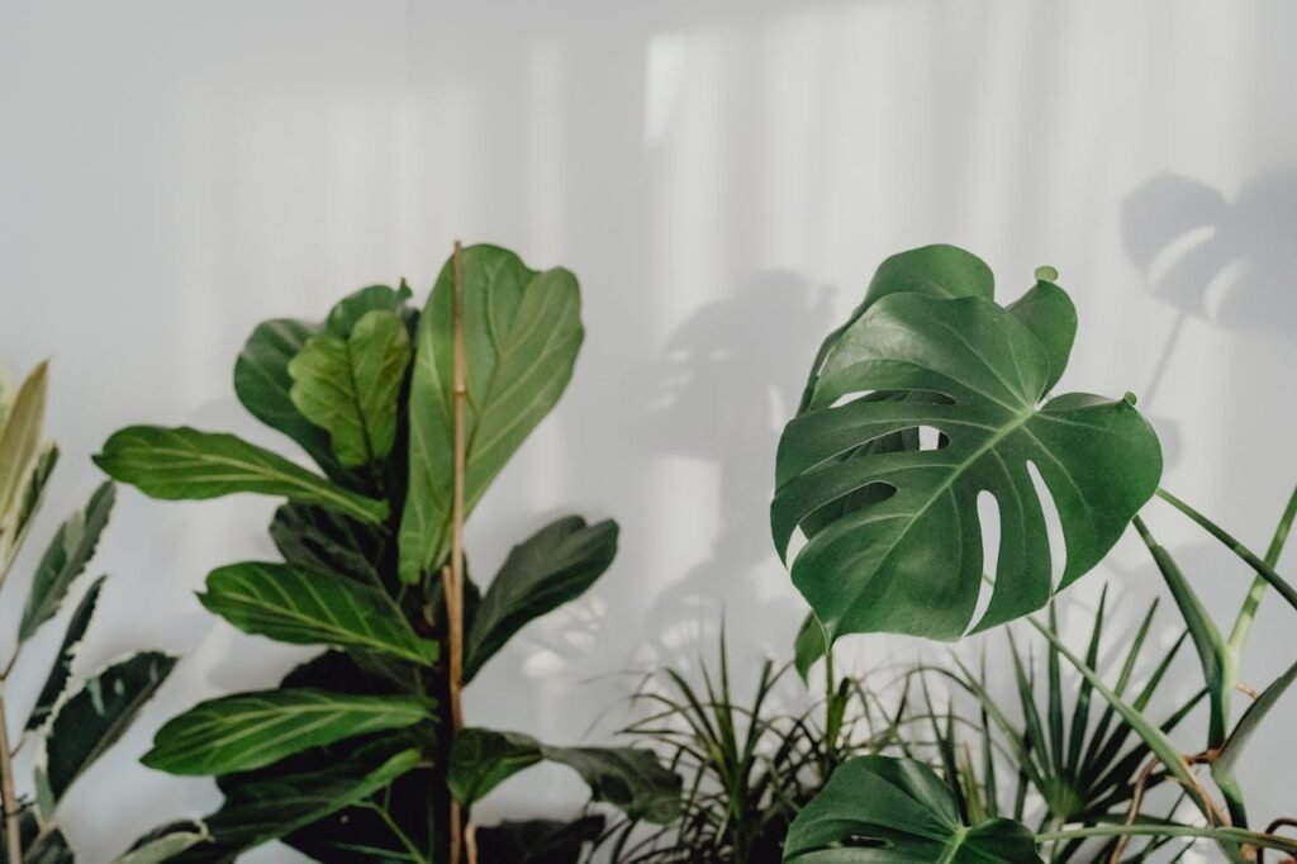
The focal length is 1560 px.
Of the pale green leaf seen at 495,380 and the spot at 176,155, the one farther from the camera is the spot at 176,155.
The direct distance between the pale green leaf seen at 495,380 and the spot at 119,222 works out to 1.9 feet.
Measured from the camera, the spot at 119,222 is 5.9 feet away.
Judging by eye, the spot at 1214,468 is 5.3 feet from the camera.
A straight line from the spot at 1214,468 to the spot at 1246,318 would be 0.5 feet long.
The spot at 1246,318 has a depth from the camera of 5.2 feet.
